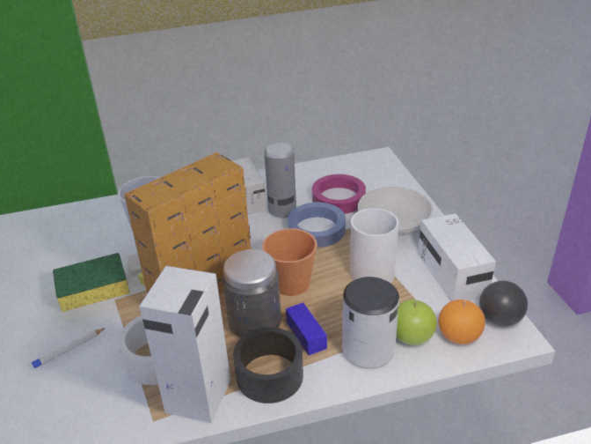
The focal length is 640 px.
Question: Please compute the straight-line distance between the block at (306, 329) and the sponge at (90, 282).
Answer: I'd say 36 centimetres.

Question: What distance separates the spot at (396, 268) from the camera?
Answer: I'd say 106 centimetres.

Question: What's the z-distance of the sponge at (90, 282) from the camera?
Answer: Looks like 100 centimetres.

